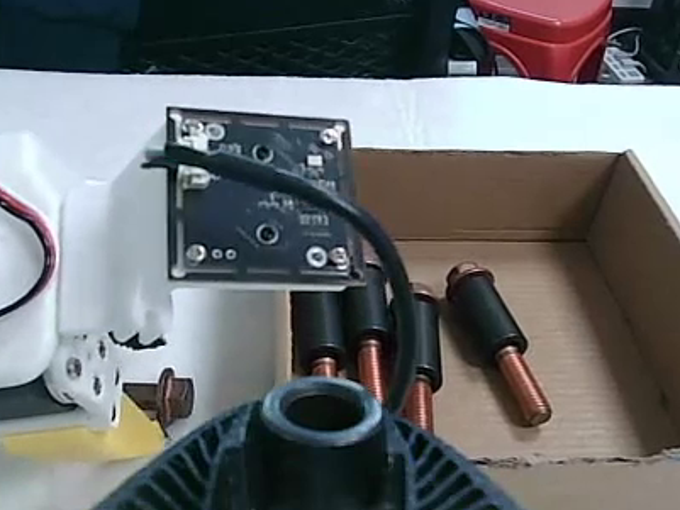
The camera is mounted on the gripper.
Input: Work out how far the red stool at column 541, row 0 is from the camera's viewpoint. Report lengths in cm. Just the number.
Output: 136.7
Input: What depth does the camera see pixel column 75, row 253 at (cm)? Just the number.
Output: 18.0
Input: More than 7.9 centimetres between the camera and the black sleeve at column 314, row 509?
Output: Yes.
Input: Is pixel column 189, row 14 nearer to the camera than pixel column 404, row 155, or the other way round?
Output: pixel column 404, row 155
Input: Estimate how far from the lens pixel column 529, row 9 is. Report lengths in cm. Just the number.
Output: 133.4
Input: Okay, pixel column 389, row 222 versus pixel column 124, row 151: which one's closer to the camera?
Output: pixel column 389, row 222
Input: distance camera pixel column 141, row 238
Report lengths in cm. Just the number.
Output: 16.7
